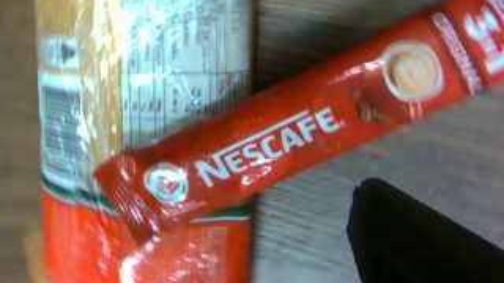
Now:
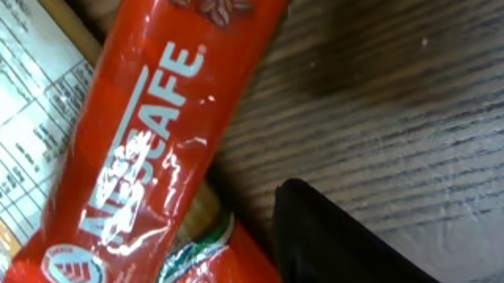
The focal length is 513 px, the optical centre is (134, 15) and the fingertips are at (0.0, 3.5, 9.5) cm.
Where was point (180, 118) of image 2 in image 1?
[301, 147]
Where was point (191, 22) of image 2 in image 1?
[348, 107]
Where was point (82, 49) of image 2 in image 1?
[249, 64]
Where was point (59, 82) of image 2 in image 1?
[229, 74]
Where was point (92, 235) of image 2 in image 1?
[197, 171]
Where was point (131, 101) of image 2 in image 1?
[284, 121]
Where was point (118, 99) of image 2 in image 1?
[278, 115]
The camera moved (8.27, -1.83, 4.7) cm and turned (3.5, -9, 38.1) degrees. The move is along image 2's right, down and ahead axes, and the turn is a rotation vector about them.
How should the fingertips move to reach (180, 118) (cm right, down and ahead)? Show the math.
In image 1: (301, 147)
Lens distortion: small
Corrected for the turn = (301, 147) rotated by (-3.5, 9, -38.1) degrees = (455, 19)
Shift in x = 455 − 180 = 275 px
Pixels from centre = 455 − 134 = 321 px
Depth = (focal length × move right − pixels from centre × move ahead) / shift = (513 × 8.27 − 321 × 4.7) / 275 = (4242.51 − 1508.7) / 275 = 2733.81 / 275 = 9.9 cm
Right of the camera = (x − centre x) × depth / focal length = (180 − 134) × 9.9 / 513 = 0.9 cm
Down from the camera = (y − centre y) × depth / focal length = (118 − 15) × 9.9 / 513 = 2.0 cm
From the fingertips = (right, down, depth) − fingertips = (0.9, 2.0, 9.9) − (0.0, 3.5, 9.5) = (0.9, -1.5, 0.4) cm
Would the fingertips close on that exact spot? maybe
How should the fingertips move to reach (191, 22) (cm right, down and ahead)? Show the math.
In image 1: (348, 107)
Lens distortion: small
Corrected for the turn = (348, 107) rotated by (-3.5, 9, -38.1) degrees = (469, -47)
Shift in x = 469 − 191 = 278 px
Pixels from centre = 469 − 134 = 335 px
Depth = (focal length × move right − pixels from centre × move ahead) / shift = (513 × 8.27 − 335 × 4.7) / 278 = (4242.51 − 1574.5) / 278 = 2668.01 / 278 = 9.6 cm
Right of the camera = (x − centre x) × depth / focal length = (191 − 134) × 9.6 / 513 = 1.1 cm
Down from the camera = (y − centre y) × depth / focal length = (22 − 15) × 9.6 / 513 = 0.1 cm
From the fingertips = (right, down, depth) − fingertips = (1.1, 0.1, 9.6) − (0.0, 3.5, 9.5) = (1.1, -3.4, 0.1) cm
Would the fingertips close on that exact spot? no
